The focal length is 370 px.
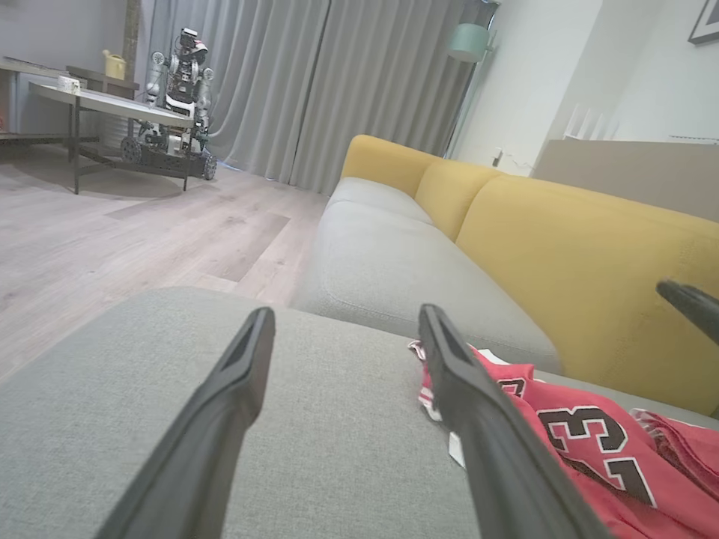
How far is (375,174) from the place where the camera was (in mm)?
2561

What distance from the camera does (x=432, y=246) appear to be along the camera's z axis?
1.166m

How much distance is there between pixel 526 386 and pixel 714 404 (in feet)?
2.023

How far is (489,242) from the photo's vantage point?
1.305 metres

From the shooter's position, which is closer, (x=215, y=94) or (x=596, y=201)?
(x=596, y=201)

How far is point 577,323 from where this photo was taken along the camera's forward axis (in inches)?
31.11

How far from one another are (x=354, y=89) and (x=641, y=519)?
10.868 ft

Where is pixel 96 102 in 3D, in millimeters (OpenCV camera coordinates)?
(-1175, -748, 1518)

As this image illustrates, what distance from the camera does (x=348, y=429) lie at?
13.48 inches

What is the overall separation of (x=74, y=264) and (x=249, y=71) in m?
2.591

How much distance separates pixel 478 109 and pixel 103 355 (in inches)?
112.90

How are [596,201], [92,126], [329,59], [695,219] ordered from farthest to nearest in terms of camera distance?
[329,59] > [92,126] > [596,201] > [695,219]

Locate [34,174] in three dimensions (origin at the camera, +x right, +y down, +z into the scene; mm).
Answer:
(-1628, -474, 1689)

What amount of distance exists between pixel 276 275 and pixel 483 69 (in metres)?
2.450

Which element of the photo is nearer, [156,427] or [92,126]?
[156,427]

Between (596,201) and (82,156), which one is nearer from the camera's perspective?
(596,201)

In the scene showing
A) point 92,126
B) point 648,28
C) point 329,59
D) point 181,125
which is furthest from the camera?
point 329,59

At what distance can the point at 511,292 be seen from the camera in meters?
1.068

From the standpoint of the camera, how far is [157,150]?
7.610 ft

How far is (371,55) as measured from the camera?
3.015m

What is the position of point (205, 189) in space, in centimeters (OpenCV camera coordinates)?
(-100.9, -52.1, 231.7)

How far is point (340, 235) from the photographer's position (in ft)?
3.410

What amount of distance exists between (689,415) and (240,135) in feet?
11.120
